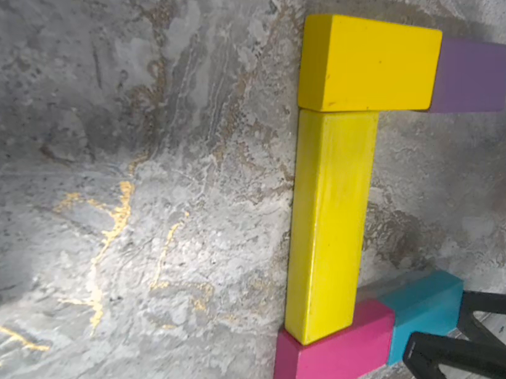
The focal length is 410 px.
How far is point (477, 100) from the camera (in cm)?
19.0
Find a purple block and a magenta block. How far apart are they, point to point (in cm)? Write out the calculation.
Purple block: at (475, 66), depth ~ 18.3 cm
Magenta block: at (319, 366), depth ~ 17.8 cm
Gap in the image plane ~ 14.1 cm
Depth gap = 18.3 - 17.8 = 0.5 cm
Distance = sqrt(gap in the image plane**2 + depth gap**2) = sqrt(14.1**2 + 0.5**2) = 14.1 cm
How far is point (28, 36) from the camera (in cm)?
10.2
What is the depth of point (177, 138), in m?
0.130
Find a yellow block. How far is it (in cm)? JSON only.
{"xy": [368, 63], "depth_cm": 14.7}
